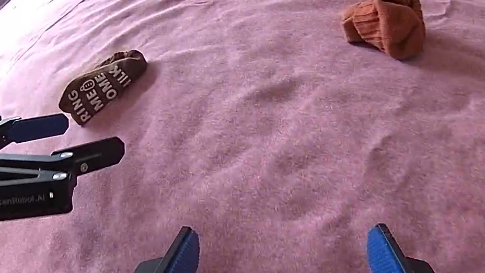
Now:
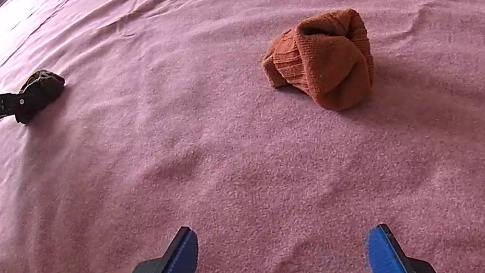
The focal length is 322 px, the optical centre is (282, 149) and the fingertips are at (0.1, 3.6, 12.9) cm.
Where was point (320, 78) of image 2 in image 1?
[393, 31]
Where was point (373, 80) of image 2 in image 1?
[424, 40]
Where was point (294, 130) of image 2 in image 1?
[369, 69]
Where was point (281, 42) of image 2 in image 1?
[359, 7]
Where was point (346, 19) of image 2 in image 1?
out of view
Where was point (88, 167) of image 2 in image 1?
[181, 95]
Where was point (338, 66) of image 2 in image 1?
[405, 25]
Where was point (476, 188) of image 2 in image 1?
out of view
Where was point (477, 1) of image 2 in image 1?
out of view
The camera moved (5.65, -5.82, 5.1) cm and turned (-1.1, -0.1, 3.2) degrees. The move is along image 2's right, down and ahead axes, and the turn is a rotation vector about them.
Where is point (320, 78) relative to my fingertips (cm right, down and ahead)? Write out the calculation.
Same point in image 1: (393, 31)
Lens distortion: too large to triangulate
Estimated depth ≈ 16.3 cm
Right of the camera = (x - centre x) * depth / focal length = (320 - 282) * 16.3 / 322 = 1.9 cm
Down from the camera = (y - centre y) * depth / focal length = (78 - 149) * 16.3 / 322 = -3.6 cm
From the fingertips = (right, down, depth) - fingertips = (1.9, -3.6, 16.3) - (0.1, 3.6, 12.9) = (1.8, -7.2, 3.4) cm
Between the fingers? no
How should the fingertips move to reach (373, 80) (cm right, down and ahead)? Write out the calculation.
Same point in image 1: (424, 40)
Lens distortion: too large to triangulate
Estimated depth ≈ 19.0 cm
Right of the camera ≈ 5.6 cm
Down from the camera ≈ -4.3 cm
From the fingertips = (right, down, depth) - fingertips = (5.6, -4.3, 19.0) - (0.1, 3.6, 12.9) = (5.5, -7.9, 6.1) cm
Between the fingers? no
